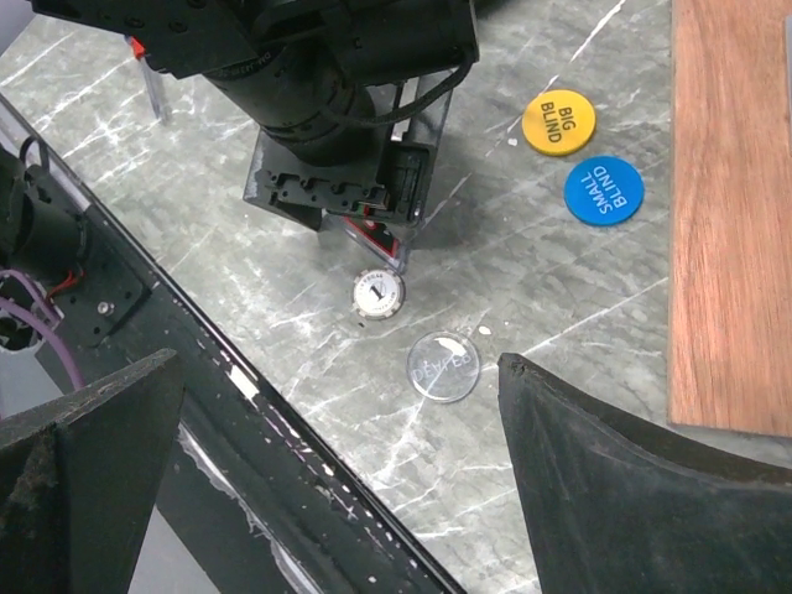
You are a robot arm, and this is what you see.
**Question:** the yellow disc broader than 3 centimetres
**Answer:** Yep.

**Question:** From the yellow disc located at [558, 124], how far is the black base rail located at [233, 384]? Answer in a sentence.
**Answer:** I get 30.9 centimetres.

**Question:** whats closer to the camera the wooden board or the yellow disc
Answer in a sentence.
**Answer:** The nearer one is the wooden board.

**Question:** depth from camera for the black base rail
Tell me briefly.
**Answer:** Approximately 41.4 centimetres.

